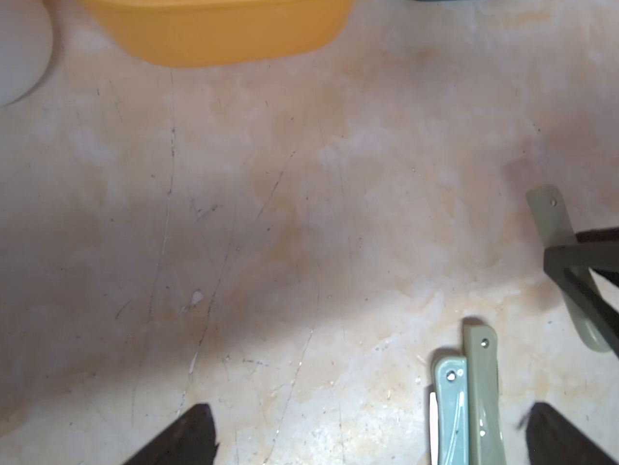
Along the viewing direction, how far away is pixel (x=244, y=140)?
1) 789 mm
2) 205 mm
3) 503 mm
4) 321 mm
2
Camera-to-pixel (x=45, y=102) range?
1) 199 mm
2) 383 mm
1
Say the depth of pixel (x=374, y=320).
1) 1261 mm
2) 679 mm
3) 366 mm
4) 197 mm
4
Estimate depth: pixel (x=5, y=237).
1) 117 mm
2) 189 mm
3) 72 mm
2
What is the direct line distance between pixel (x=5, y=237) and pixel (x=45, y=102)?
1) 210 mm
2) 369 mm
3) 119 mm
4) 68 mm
4
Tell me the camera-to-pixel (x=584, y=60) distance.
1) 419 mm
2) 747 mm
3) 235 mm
3
